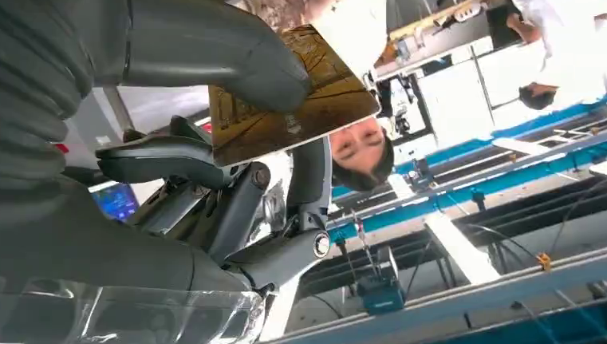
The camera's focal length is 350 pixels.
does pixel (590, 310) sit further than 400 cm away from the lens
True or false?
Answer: False.
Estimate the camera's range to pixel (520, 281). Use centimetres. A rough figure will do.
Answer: 228
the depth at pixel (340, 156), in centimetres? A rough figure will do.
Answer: 84
